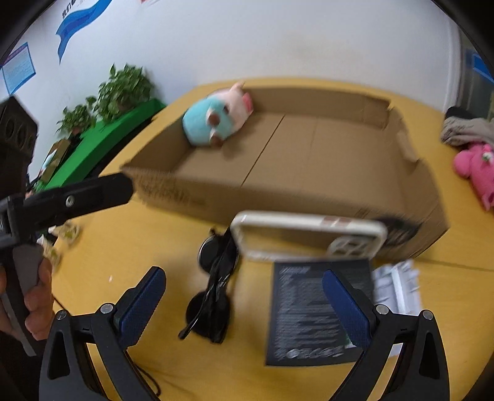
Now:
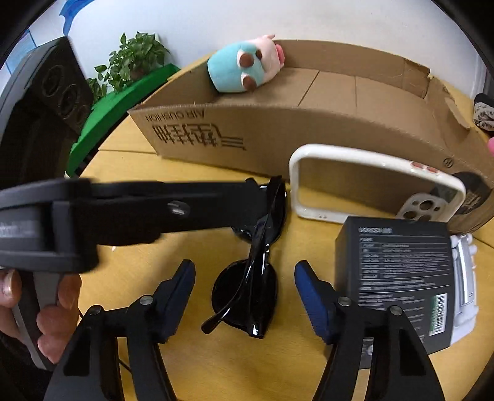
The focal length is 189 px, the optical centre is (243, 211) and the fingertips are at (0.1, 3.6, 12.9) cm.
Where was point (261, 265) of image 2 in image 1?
[215, 291]
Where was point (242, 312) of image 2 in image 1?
[205, 325]
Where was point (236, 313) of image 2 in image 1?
[201, 326]
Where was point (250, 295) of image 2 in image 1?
[210, 313]
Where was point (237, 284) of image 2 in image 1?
[200, 304]
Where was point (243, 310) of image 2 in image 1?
[206, 324]
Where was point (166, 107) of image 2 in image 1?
[148, 171]
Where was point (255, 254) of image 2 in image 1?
[212, 284]
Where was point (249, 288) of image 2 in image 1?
[208, 307]
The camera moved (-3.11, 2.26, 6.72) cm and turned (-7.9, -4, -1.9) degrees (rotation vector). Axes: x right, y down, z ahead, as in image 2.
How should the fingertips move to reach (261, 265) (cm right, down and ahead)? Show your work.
Same point in image 1: (215, 291)
Lens distortion: too large to triangulate
Estimated depth ≈ 14.0 cm
Right of the camera = (x - centre x) · depth / focal length = (261 - 243) · 14.0 / 189 = 1.3 cm
Down from the camera = (y - centre y) · depth / focal length = (265 - 211) · 14.0 / 189 = 4.0 cm
Offset = (right, down, depth) - fingertips = (1.3, 4.0, 14.0) - (0.1, 3.6, 12.9) = (1.2, 0.4, 1.1) cm
Would closing now pinch that exact spot? maybe
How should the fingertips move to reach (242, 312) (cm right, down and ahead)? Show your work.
Same point in image 1: (205, 325)
Lens distortion: too large to triangulate
Estimated depth ≈ 13.0 cm
Right of the camera ≈ -0.1 cm
Down from the camera ≈ 7.6 cm
Offset = (right, down, depth) - fingertips = (-0.1, 7.6, 13.0) - (0.1, 3.6, 12.9) = (-0.2, 4.0, 0.1) cm
Would closing now pinch that exact spot? no
